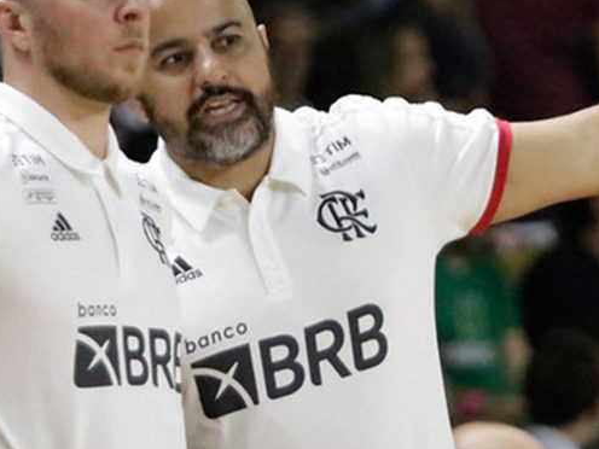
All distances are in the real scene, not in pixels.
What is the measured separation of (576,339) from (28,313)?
26.1 ft

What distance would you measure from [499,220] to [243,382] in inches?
26.0

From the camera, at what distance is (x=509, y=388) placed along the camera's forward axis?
54.6ft

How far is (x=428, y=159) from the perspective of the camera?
8.53m

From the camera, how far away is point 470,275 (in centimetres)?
1698

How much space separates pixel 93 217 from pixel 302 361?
773 millimetres

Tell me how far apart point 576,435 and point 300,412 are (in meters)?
6.74

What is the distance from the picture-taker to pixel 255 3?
742 inches

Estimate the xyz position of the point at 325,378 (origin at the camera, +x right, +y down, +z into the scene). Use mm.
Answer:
(47, 277, 8138)

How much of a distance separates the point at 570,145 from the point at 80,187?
1.27 meters

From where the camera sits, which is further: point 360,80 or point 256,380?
point 360,80

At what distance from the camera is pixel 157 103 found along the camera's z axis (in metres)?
8.57

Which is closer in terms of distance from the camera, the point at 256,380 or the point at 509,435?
the point at 256,380

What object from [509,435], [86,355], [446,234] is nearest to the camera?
[86,355]

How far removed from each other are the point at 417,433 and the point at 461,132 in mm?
638

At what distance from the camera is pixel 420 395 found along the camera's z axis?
8.30 m

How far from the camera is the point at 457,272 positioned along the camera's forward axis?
1695 cm

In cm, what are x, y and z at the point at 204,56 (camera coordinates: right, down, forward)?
(-18, -32, 849)

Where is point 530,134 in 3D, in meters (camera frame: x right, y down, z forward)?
(0.43, -0.17, 8.50)

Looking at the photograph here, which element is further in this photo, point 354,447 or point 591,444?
point 591,444

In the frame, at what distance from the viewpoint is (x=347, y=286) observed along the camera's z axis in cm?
825

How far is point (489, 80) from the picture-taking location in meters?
19.4

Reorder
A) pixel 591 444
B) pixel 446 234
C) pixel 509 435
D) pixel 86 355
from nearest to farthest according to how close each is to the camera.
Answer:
1. pixel 86 355
2. pixel 446 234
3. pixel 509 435
4. pixel 591 444
